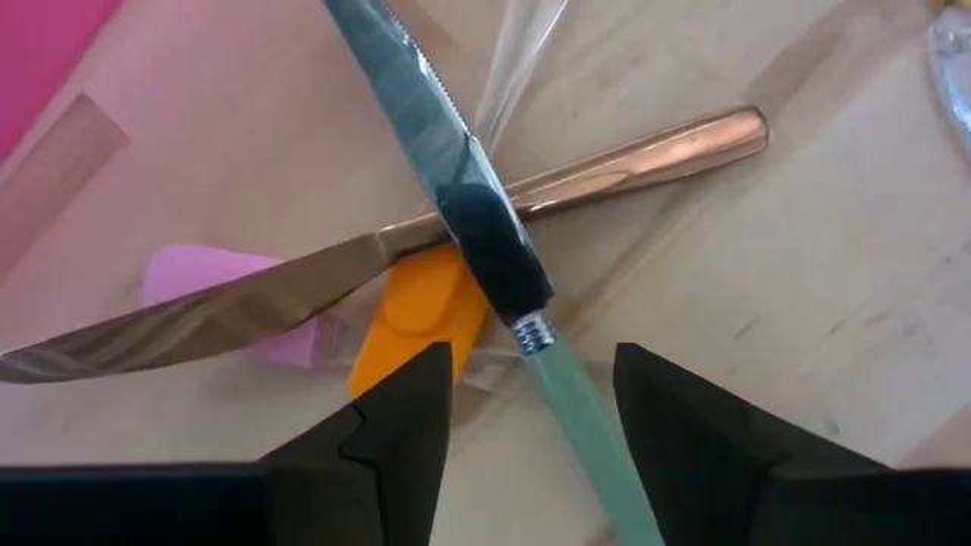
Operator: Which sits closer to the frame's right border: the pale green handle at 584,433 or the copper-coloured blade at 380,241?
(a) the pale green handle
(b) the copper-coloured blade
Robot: a
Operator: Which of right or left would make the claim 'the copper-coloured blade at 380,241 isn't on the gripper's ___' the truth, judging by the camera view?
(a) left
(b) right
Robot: b
